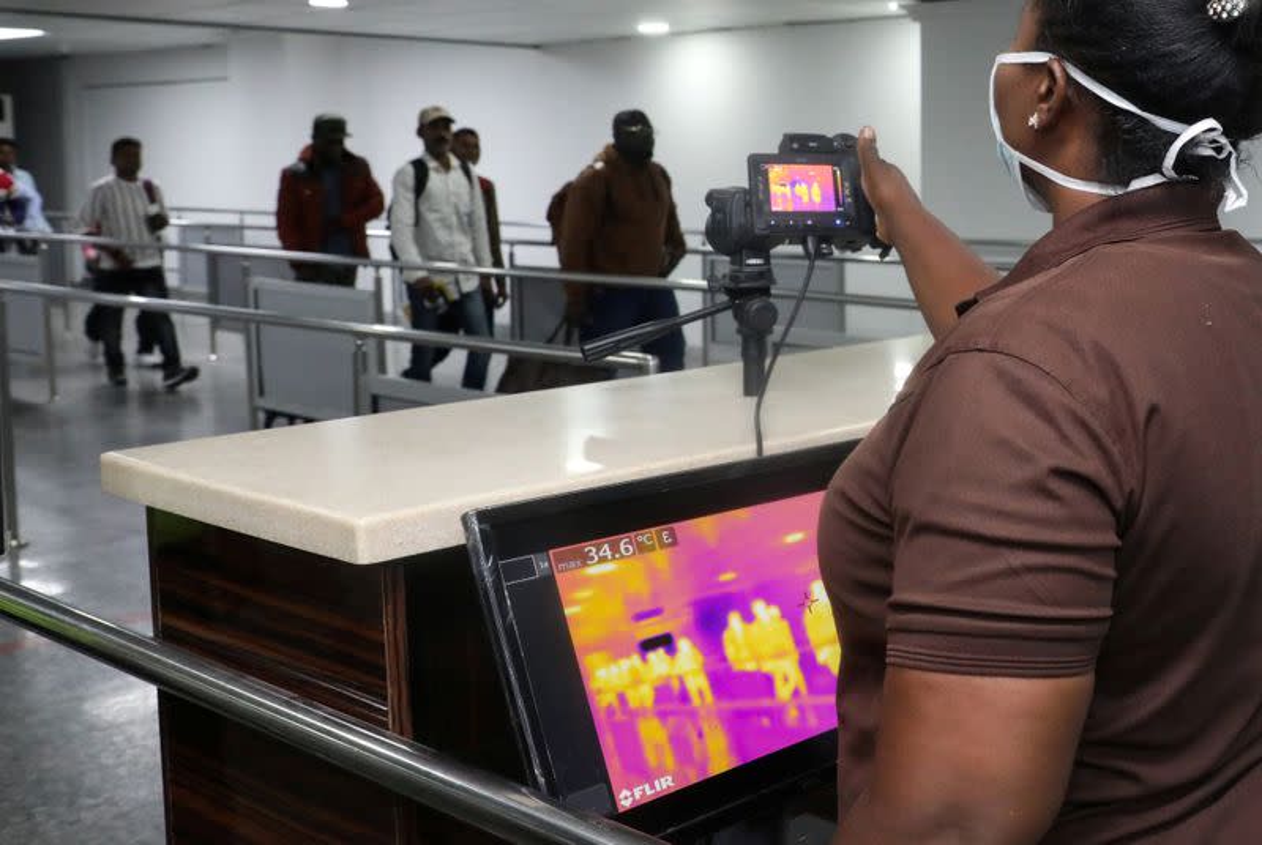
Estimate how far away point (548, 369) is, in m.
4.414
